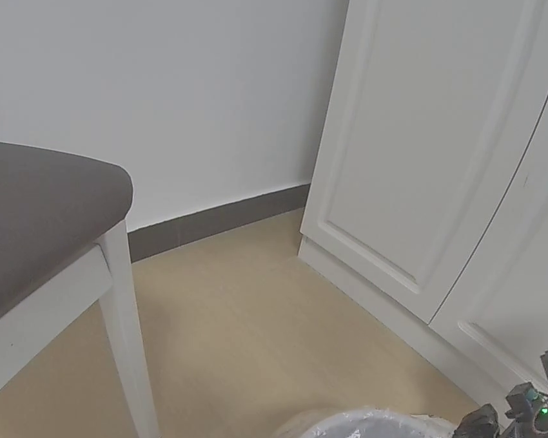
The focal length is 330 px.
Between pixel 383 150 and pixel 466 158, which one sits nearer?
pixel 466 158

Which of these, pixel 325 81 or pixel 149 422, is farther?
pixel 325 81

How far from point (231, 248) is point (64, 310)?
0.738 m

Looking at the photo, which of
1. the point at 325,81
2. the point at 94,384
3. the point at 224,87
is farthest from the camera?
the point at 325,81

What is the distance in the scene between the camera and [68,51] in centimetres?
51.0

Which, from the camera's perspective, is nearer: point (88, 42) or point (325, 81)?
point (88, 42)

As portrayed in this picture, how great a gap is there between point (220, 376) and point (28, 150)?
0.492 metres

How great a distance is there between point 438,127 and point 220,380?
604mm

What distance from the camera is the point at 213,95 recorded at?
76.7 centimetres

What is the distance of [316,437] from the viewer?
0.269m

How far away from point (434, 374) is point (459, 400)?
8.0cm

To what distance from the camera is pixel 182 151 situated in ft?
2.543

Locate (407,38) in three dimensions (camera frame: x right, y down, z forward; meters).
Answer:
(0.241, -0.333, 0.571)

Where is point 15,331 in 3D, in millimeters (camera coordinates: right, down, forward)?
(-153, 60, 154)

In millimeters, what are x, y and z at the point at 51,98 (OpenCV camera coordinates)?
(-388, -236, 524)

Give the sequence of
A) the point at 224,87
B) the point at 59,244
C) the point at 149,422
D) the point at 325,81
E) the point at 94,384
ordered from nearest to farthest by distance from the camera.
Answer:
the point at 59,244 → the point at 149,422 → the point at 94,384 → the point at 224,87 → the point at 325,81

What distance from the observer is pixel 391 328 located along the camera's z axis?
75.3 cm

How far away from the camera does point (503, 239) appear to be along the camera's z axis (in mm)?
521

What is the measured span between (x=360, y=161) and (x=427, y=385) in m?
0.498

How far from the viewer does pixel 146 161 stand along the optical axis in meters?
0.722

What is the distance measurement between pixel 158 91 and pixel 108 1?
0.204 meters

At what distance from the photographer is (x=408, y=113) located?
61.0 cm

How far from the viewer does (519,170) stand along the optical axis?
0.483m
